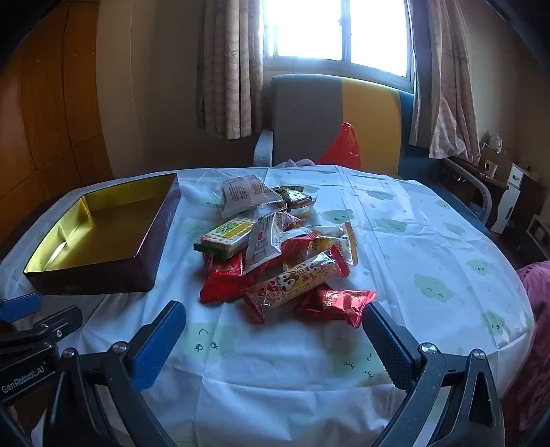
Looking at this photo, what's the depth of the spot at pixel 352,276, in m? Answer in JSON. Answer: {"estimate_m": 0.244}
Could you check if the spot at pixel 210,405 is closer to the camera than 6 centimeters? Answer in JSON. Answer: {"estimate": false}
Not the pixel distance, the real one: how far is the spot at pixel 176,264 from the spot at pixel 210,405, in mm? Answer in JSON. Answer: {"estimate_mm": 184}
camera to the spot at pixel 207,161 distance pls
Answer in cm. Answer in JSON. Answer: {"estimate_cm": 141.7}
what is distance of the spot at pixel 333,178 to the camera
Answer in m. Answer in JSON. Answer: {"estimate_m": 0.484}
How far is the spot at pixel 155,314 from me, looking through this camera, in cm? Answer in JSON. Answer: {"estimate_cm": 19.5}
